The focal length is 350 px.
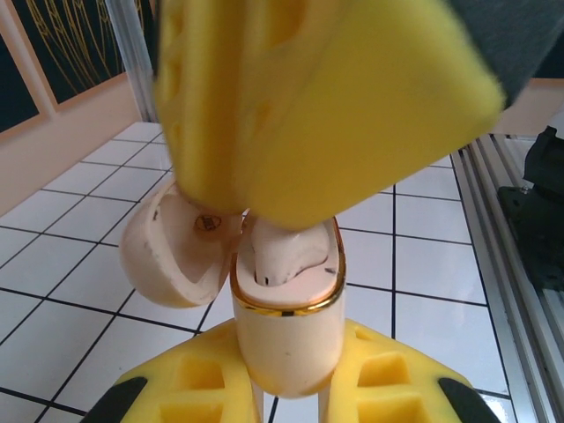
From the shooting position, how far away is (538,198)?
0.431 metres

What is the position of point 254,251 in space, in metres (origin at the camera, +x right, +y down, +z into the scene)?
(-0.005, 0.007, 0.066)

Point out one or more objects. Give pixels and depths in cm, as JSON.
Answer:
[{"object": "cream earbud", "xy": [282, 256], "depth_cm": 6.0}, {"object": "cream charging case", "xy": [286, 330], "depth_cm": 5.9}]

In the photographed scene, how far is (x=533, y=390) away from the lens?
1.003 ft

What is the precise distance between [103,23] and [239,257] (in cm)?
83.7

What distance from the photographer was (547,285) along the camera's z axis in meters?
0.389

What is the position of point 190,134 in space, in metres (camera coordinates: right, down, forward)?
(-0.017, -0.015, 0.068)

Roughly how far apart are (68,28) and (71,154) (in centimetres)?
22.8

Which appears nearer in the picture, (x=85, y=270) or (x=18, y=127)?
(x=85, y=270)

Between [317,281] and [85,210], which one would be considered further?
[85,210]

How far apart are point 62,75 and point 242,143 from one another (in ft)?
2.418

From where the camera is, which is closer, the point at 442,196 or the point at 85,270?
the point at 85,270

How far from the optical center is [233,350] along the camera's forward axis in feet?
0.234

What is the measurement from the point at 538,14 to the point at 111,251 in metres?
0.510

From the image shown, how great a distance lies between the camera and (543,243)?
435 mm

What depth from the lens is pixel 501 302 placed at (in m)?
0.380

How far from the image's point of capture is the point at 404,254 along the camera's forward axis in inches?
17.57

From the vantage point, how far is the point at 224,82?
64 millimetres
